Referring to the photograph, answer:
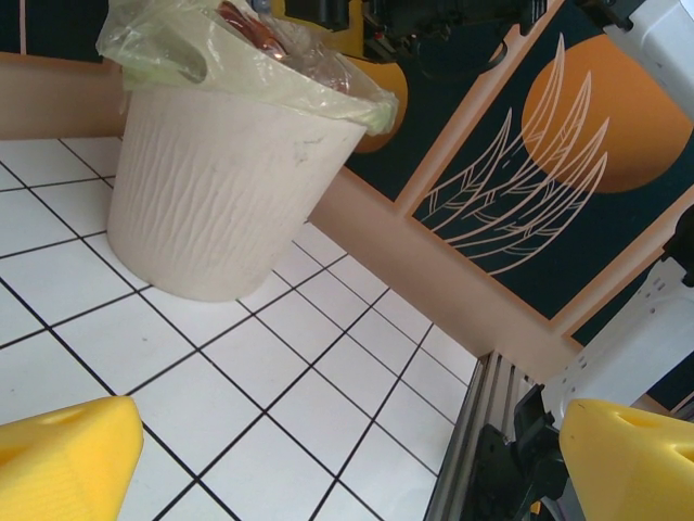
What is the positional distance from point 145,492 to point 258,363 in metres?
0.182

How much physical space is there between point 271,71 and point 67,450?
33.9 centimetres

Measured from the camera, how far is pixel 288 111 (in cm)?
37.7

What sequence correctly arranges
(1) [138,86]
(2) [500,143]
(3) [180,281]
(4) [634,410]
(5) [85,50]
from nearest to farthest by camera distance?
(4) [634,410]
(1) [138,86]
(3) [180,281]
(5) [85,50]
(2) [500,143]

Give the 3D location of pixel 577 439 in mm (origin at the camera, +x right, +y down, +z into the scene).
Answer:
(48, 37, 88)

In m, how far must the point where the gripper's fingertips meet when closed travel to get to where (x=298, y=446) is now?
0.383

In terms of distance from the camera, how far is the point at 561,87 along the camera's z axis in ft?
2.117

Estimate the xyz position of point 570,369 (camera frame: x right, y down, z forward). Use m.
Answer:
(0.235, 0.111, 0.443)

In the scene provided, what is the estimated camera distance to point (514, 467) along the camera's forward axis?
1.591 feet

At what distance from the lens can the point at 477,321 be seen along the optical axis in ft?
2.648

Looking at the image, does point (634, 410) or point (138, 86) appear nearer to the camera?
point (634, 410)

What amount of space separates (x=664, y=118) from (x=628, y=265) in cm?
22.1

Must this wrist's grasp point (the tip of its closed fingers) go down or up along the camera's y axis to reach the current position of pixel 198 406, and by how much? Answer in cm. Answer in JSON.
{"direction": "down", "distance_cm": 10.6}

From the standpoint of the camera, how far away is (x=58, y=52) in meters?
0.563

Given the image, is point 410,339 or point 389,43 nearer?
point 389,43

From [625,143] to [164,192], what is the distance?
2.106 ft

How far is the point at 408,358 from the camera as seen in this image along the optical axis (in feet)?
2.134

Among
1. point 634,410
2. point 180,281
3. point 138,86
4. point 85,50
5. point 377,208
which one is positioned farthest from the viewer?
point 377,208

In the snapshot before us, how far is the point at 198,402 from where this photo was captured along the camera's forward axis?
0.421 metres

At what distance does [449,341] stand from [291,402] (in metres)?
0.365

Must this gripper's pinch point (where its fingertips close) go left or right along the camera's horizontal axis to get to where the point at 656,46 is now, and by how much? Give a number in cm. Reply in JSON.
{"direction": "right", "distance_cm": 21.4}

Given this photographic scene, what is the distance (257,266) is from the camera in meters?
0.525

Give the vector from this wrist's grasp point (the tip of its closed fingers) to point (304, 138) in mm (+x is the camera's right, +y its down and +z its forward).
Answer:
(-40, -151, 309)

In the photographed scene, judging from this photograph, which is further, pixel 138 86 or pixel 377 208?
pixel 377 208

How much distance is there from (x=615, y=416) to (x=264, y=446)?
39.6cm

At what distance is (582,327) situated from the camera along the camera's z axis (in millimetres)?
733

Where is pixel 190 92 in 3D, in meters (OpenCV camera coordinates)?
(-0.135, -0.149, 0.373)
